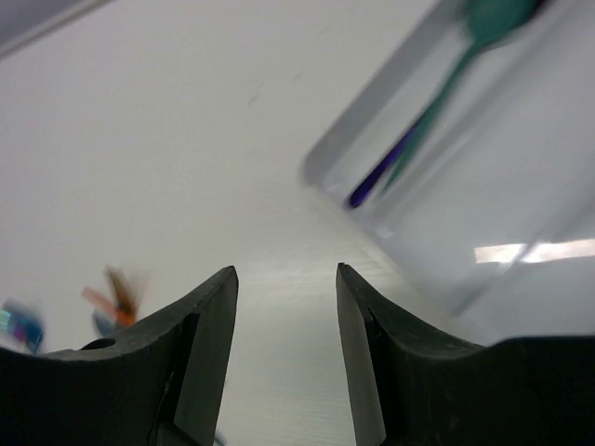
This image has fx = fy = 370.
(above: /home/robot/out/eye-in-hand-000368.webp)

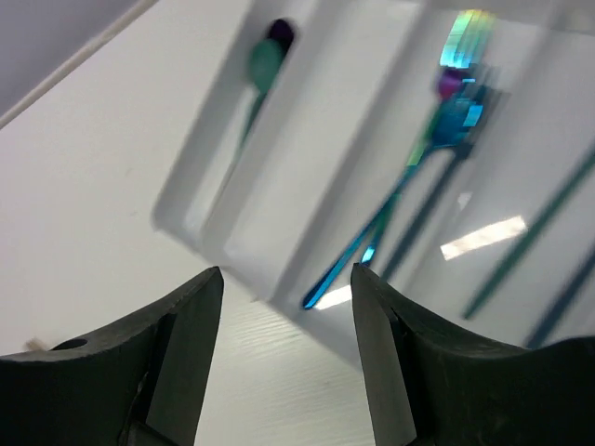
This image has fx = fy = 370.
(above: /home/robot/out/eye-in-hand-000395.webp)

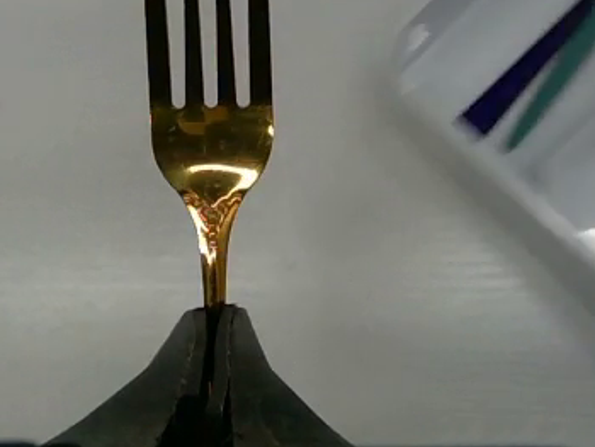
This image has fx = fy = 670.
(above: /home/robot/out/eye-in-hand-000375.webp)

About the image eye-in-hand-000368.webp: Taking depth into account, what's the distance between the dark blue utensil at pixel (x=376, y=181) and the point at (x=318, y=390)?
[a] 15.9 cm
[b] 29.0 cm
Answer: [a]
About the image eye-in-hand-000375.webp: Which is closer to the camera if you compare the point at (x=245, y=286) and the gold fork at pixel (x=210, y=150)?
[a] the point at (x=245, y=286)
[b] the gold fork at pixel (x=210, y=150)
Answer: [b]
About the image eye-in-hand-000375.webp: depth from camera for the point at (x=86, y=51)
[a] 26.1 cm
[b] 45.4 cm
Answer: [a]
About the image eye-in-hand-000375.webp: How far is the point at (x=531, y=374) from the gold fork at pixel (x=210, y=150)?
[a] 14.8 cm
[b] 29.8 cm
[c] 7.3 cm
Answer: [a]
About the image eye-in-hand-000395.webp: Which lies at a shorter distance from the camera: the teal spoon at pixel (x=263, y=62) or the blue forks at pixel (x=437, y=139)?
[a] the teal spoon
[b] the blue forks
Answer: [b]
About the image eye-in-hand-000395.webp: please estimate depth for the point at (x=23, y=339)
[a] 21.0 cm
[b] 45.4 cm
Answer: [b]
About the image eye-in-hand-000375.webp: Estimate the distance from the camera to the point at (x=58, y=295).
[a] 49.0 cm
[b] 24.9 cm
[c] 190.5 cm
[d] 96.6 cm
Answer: [b]
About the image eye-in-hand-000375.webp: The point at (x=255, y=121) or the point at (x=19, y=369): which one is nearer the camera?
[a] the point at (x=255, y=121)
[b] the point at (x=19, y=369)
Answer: [a]
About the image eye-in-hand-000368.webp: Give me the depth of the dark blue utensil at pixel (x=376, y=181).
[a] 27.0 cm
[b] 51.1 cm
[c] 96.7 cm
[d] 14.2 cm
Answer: [a]
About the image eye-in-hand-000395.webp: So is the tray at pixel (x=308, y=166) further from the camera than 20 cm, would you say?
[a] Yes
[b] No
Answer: [a]
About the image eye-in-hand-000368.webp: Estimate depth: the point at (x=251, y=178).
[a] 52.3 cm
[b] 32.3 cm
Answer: [b]
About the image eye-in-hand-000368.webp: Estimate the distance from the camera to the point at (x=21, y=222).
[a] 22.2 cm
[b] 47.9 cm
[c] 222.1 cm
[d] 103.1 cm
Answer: [b]
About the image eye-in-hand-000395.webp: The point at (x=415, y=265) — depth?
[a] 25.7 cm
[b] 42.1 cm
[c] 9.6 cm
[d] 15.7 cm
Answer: [a]
